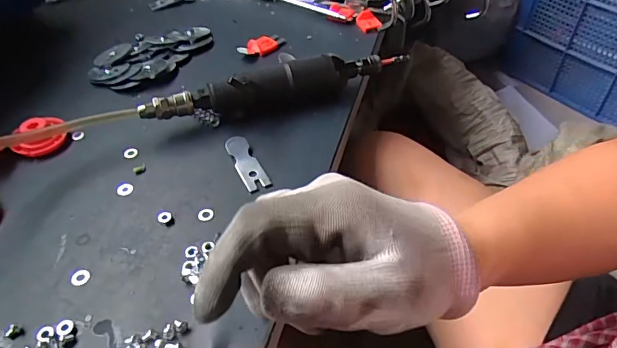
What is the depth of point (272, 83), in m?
0.429
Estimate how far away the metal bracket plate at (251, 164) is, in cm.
39.5
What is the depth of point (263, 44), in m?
0.532
